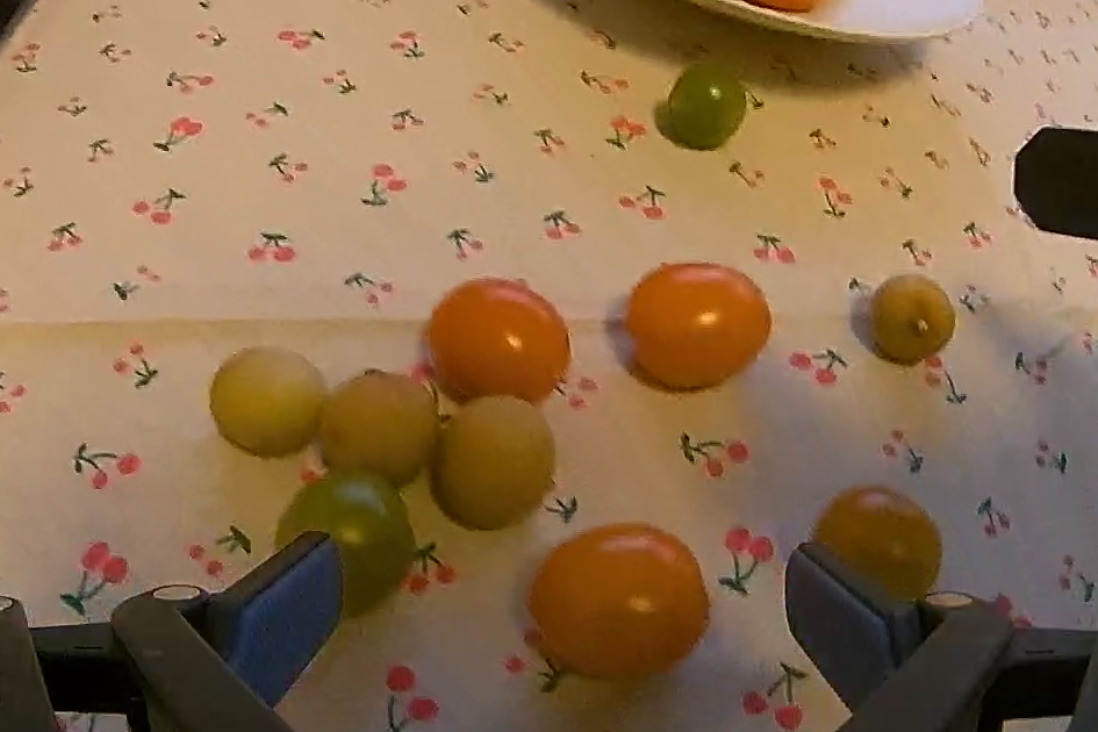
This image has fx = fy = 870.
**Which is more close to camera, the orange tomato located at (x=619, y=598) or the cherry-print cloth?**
the orange tomato

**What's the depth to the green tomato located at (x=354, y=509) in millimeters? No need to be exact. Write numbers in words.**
one hundred seventy-two millimetres

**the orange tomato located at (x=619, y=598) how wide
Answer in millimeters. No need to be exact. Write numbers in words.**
thirty-five millimetres

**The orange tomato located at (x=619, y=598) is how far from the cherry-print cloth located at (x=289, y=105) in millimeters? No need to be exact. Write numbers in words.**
two hundred five millimetres

